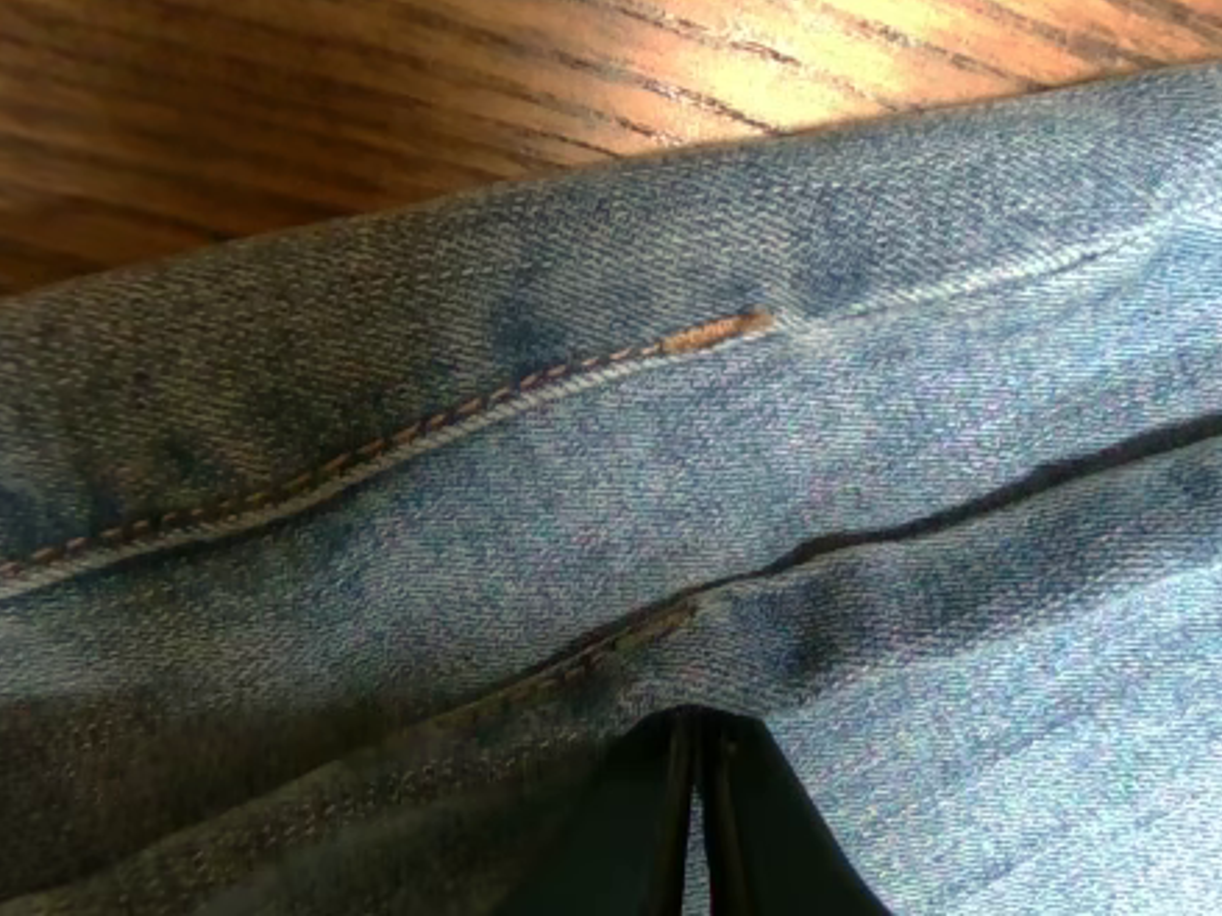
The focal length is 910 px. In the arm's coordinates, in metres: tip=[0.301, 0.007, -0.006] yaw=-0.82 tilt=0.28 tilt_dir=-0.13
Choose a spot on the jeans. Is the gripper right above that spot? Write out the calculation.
Jeans: at (992, 438)
Going straight down, the gripper lands at: (683, 712)
Offset right in the image: about 0.035 m
Offset up in the image: about 0.029 m
Image right, in the arm's axes = (cos(yaw), sin(yaw)) = (cos(-0.82), sin(-0.82)) = (0.682, -0.731)
Image up, in the arm's axes = (-sin(yaw), cos(yaw)) = (0.731, 0.682)
Move = offset right * image right + offset up * image up = 0.035 * (0.682, -0.731) + 0.029 * (0.731, 0.682) = (0.045, -0.006) m
Target = tip + move = (0.301, 0.007) + (0.045, -0.006) = (0.346, 0.001) m
Distance to move = sqrt(0.045^2 + (-0.006)^2) = 0.045 m
Lined up (within 0.02 m)? 0.045 >= 0.02, so no
